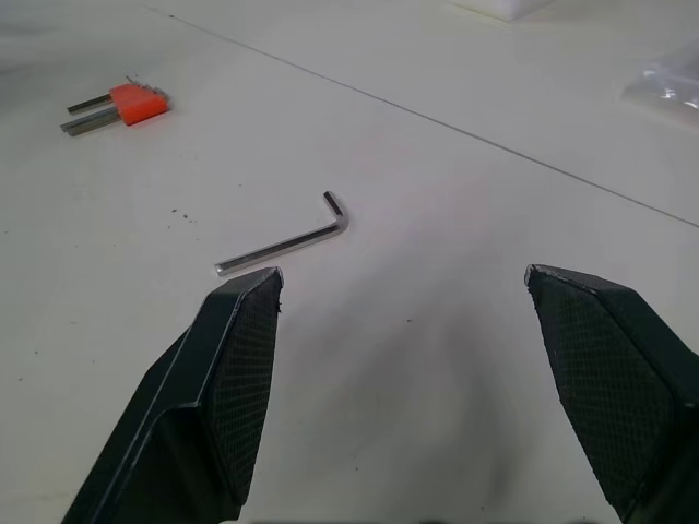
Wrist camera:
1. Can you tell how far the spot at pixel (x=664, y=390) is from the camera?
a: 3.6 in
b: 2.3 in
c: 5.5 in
b
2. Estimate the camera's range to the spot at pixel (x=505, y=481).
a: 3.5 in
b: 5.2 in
b
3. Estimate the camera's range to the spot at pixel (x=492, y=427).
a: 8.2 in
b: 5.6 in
b
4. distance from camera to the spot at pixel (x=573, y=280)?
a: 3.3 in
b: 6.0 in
a
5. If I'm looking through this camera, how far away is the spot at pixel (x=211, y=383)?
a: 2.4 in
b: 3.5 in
a
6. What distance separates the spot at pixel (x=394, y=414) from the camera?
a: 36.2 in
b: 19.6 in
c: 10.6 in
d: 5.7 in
d
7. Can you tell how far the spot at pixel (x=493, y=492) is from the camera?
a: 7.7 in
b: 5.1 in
b
